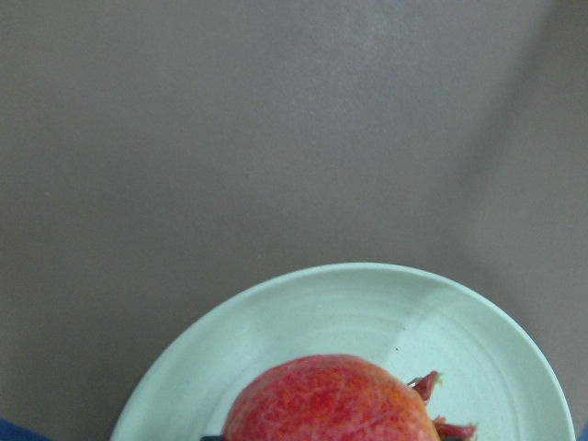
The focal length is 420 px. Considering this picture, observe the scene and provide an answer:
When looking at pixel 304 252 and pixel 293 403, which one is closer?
pixel 293 403

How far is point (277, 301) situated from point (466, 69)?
0.514 ft

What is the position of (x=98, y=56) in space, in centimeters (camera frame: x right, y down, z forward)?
(-9.3, -7.7, 20.1)

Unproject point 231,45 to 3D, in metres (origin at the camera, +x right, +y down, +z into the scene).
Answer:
(-0.031, -0.085, 0.209)

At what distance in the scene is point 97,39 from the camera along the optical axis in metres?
0.200

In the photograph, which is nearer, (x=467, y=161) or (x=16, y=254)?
(x=16, y=254)

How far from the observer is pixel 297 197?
0.213 metres

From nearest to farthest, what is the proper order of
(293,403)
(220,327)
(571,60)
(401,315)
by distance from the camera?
1. (293,403)
2. (220,327)
3. (401,315)
4. (571,60)

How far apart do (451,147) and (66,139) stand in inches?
7.57

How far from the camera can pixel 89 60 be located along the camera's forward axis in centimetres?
20.0

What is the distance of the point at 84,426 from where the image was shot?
205 mm

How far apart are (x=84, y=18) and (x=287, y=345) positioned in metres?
0.182

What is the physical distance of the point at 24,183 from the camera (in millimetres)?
199

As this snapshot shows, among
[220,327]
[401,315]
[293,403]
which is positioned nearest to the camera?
[293,403]

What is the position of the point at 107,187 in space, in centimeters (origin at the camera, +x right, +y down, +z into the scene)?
(-9.0, -1.5, 20.3)

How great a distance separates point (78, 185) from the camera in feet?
0.661

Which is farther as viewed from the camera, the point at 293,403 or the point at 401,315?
the point at 401,315

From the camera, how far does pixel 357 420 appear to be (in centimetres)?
15.0

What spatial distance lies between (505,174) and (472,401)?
0.122 meters

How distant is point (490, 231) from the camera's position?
228 mm

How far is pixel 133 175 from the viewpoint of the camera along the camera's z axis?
204 mm

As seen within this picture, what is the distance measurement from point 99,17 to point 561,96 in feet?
0.797

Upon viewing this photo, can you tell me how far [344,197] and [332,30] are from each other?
8.5cm
